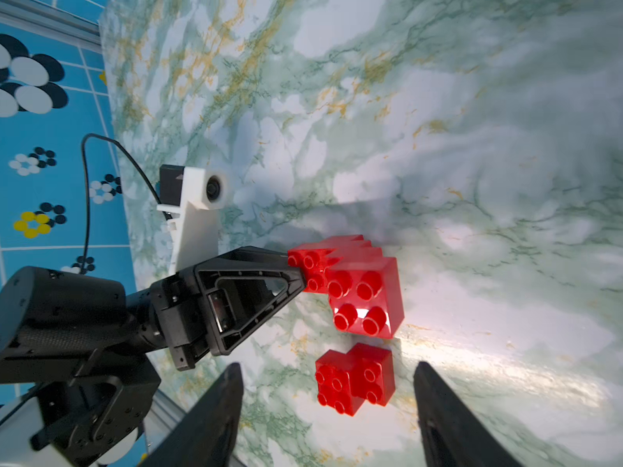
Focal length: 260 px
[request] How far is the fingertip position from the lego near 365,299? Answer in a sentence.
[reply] Right now, the lego near 365,299 is 0.043 m from the gripper tips.
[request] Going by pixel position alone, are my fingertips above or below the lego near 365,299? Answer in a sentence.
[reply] The fingertips appear below the lego near 365,299 in the frame.
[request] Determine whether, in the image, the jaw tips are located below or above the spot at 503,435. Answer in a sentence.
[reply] In the image, the jaw tips are above the spot at 503,435.
